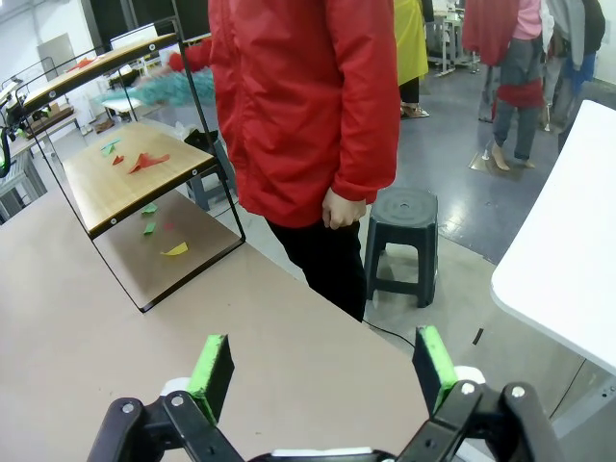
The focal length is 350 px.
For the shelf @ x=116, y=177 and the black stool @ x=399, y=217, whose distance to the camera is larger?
The black stool

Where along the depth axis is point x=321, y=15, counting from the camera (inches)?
18.6 inches

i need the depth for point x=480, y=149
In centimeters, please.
240.6 centimeters

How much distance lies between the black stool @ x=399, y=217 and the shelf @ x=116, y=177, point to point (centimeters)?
102.7 centimeters

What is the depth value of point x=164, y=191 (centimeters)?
43.5 centimeters

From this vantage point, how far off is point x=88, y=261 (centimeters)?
60.5 centimeters

